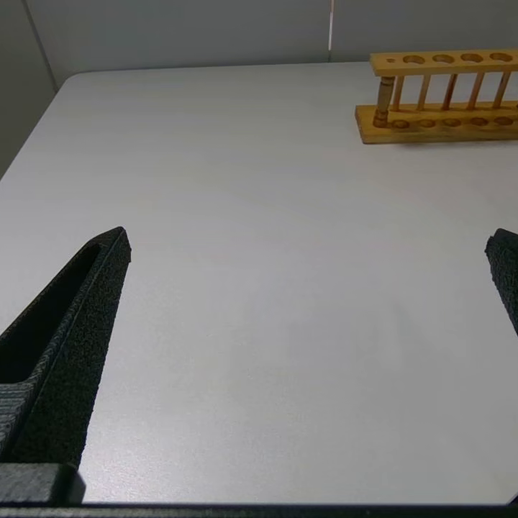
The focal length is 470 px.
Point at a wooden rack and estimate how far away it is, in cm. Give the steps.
Position in the image: (475, 119)
Edges: (473, 50), (476, 139)
Apparent size = sqrt((476 - 473)^2 + (139 - 50)^2) = 89 px
True size: about 8.0 cm
Depth = focal length * true size / apparent size = 470 * 8.0 / 89 = 42.2 cm
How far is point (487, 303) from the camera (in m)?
0.306
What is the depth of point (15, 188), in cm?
40.0
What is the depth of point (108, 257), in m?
0.098
